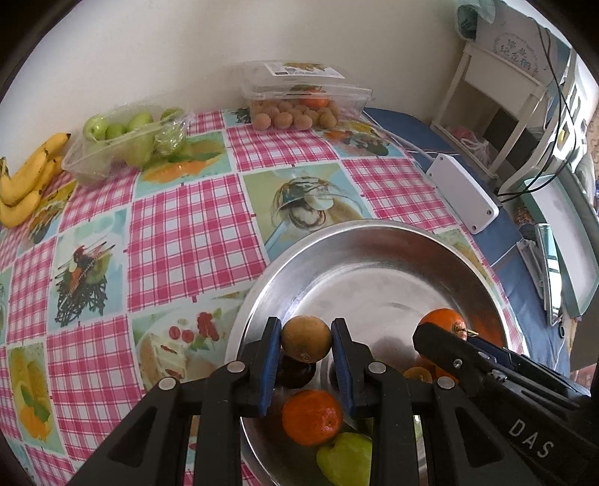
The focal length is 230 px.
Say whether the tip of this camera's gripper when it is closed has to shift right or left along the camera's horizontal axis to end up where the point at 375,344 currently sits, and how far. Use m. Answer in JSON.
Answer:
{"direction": "right", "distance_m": 0.055}

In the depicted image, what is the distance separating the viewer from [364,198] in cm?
23.6

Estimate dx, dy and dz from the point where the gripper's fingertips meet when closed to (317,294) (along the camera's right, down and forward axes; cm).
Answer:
(1.1, -1.1, 4.0)

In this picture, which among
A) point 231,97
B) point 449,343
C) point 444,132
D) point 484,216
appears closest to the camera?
point 449,343

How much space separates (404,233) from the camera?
181 mm

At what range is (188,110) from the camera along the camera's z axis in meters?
0.287

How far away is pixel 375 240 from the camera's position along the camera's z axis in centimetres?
18.2

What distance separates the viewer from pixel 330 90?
0.765 feet

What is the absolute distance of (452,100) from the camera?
0.382 metres

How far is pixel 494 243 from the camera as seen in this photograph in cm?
24.9

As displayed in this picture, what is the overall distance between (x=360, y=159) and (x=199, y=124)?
0.248m

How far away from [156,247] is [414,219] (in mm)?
266

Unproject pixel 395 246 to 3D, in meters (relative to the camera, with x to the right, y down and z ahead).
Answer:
(0.079, -0.014, 0.187)

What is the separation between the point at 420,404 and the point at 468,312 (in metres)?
0.159

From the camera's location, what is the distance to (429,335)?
0.110 m

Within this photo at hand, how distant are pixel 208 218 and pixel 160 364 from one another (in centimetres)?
13.2

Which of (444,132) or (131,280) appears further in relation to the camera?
(444,132)

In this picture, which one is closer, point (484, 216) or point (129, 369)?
point (129, 369)

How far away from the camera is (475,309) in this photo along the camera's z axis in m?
0.169

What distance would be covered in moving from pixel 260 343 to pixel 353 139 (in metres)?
0.311

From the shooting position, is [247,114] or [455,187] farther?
[247,114]

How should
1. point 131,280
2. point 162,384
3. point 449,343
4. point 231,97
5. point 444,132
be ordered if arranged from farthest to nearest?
point 444,132
point 231,97
point 131,280
point 449,343
point 162,384

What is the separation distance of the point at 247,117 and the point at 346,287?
30.5cm

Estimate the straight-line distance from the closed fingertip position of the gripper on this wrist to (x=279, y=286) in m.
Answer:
0.029

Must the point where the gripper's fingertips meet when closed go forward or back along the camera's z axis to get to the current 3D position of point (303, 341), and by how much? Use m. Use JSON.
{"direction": "back", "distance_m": 0.023}

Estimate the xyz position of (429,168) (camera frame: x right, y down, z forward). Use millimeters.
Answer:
(184, -138, 280)

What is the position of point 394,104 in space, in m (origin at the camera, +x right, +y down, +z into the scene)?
(0.209, -0.366, 0.407)
